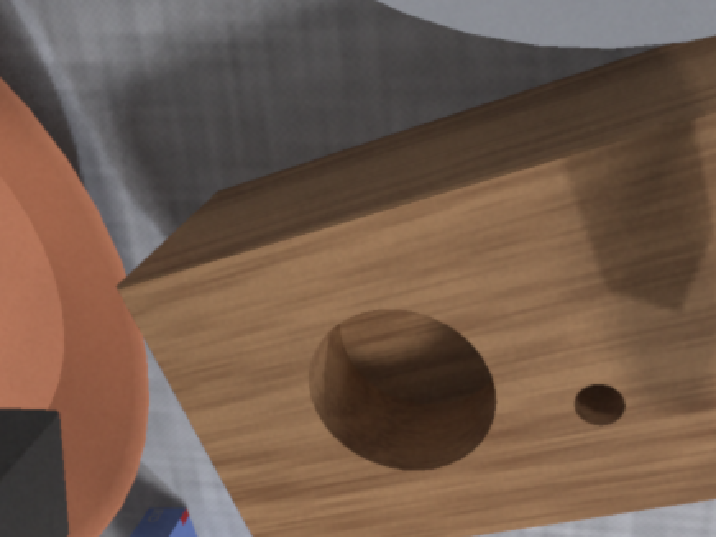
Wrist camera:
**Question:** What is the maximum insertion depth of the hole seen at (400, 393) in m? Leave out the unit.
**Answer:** 0.018

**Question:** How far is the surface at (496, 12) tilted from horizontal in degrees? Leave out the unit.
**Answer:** 0

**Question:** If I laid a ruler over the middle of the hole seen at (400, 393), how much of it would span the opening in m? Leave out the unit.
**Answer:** 0.029

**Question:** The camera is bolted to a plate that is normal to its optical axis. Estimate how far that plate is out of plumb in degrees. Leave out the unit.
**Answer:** 60

